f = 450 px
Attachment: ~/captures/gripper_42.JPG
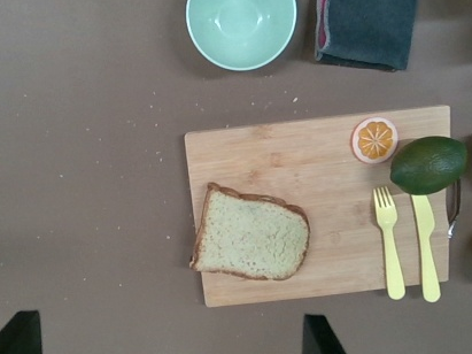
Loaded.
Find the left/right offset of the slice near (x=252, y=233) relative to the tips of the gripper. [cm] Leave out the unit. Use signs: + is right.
+7.4
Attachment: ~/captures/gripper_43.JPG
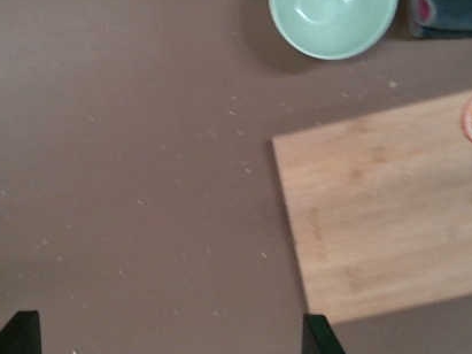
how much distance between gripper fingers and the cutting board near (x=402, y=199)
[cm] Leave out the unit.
41.2
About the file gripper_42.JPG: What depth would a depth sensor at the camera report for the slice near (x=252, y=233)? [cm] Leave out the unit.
56.0
